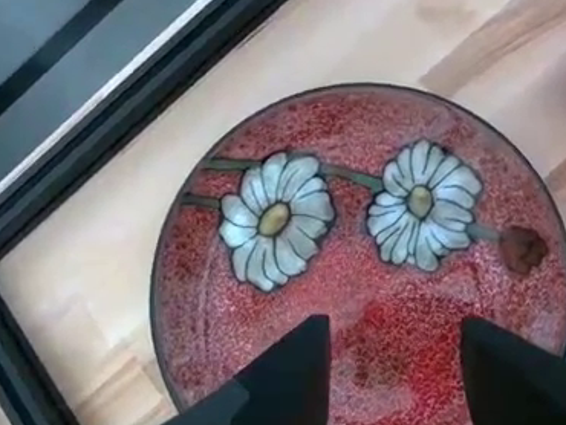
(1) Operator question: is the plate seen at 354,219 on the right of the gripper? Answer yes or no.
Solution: No.
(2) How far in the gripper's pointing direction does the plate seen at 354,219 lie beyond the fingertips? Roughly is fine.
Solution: Close to 16 cm.
